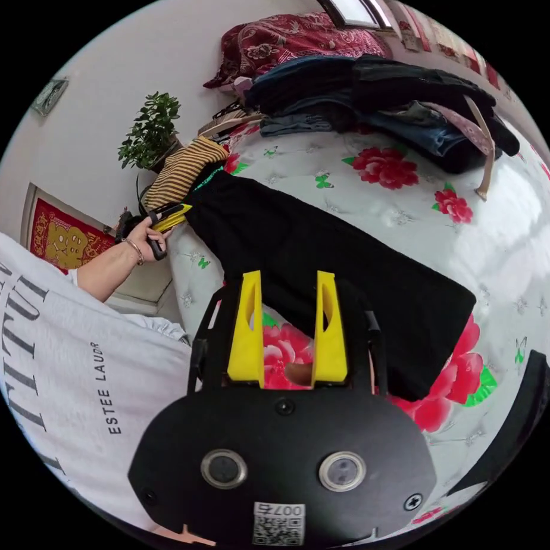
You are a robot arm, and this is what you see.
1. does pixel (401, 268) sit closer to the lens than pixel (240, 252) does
yes
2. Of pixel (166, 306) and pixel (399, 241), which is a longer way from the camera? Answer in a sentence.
Pixel (166, 306) is farther.
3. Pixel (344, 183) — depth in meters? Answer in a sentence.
That's 0.320 m.
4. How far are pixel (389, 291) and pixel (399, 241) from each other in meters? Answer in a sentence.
The distance is about 0.096 m.
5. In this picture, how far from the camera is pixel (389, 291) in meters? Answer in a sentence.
The camera is 0.210 m from pixel (389, 291).
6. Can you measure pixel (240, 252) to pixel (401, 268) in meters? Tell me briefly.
0.308 m
